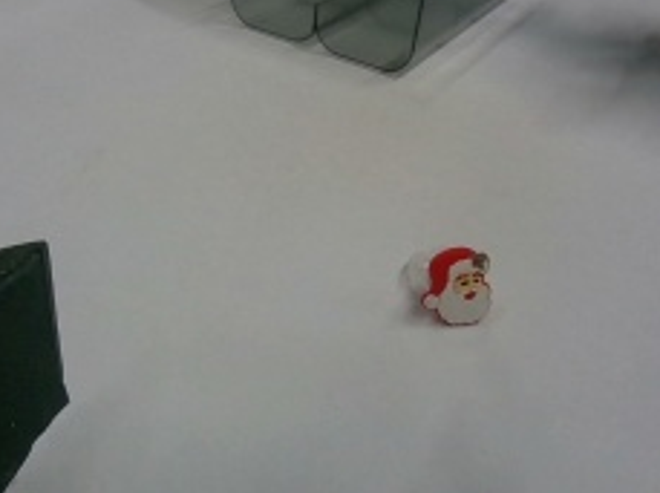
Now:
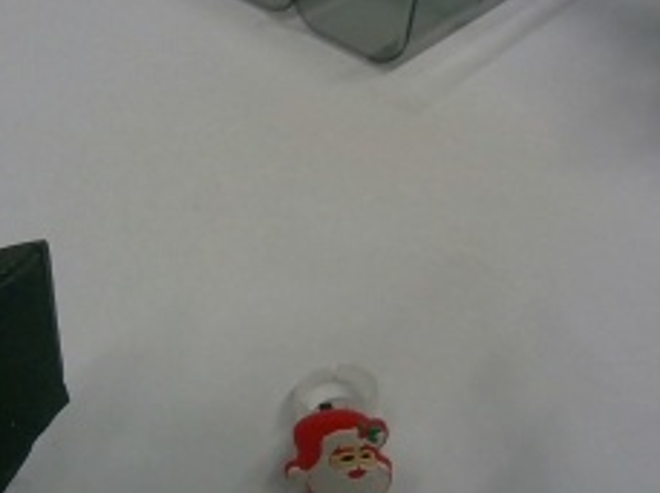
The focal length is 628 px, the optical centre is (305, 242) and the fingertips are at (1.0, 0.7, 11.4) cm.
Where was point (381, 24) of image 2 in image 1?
[386, 44]
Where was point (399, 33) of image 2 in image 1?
[404, 47]
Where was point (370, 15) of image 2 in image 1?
[380, 36]
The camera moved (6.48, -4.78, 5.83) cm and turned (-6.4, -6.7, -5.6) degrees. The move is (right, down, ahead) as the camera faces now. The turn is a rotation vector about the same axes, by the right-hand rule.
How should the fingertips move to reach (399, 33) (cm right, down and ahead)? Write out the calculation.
In image 1: (404, 47)
Lens distortion: small
With the camera's turn undone = (404, 47) rotated by (6.4, 6.7, 5.6) degrees = (511, -25)
Disparity in x = 511 - 399 = 112 px
Pixels from centre = 511 - 305 = 206 px
Depth = (focal length · move right - pixels from centre · move ahead) / disparity = (628 · 6.48 - 206 · 5.83) / 112 = (4069.44 - 1200.98) / 112 = 2868.46 / 112 = 25.6 cm
Right of the camera = (x - centre x) · depth / focal length = (399 - 305) · 25.6 / 628 = 3.8 cm
Down from the camera = (y - centre y) · depth / focal length = (33 - 242) · 25.6 / 628 = -8.5 cm
From the fingertips = (right, down, depth) - fingertips = (3.8, -8.5, 25.6) - (1.0, 0.7, 11.4) = (2.8, -9.2, 14.2) cm
Would closing now pinch that exact spot? no
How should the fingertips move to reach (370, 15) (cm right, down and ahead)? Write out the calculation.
In image 1: (380, 36)
Lens distortion: small
With the camera's turn undone = (380, 36) rotated by (6.4, 6.7, 5.6) degrees = (486, -38)
Disparity in x = 486 - 370 = 116 px
Pixels from centre = 486 - 305 = 181 px
Depth = (focal length · move right - pixels from centre · move ahead) / disparity = (628 · 6.48 - 181 · 5.83) / 116 = (4069.44 - 1055.23) / 116 = 3014.21 / 116 = 26.0 cm
Right of the camera = (x - centre x) · depth / focal length = (370 - 305) · 26.0 / 628 = 2.7 cm
Down from the camera = (y - centre y) · depth / focal length = (15 - 242) · 26.0 / 628 = -9.4 cm
From the fingertips = (right, down, depth) - fingertips = (2.7, -9.4, 26.0) - (1.0, 0.7, 11.4) = (1.7, -10.1, 14.6) cm
Would closing now pinch that exact spot? no
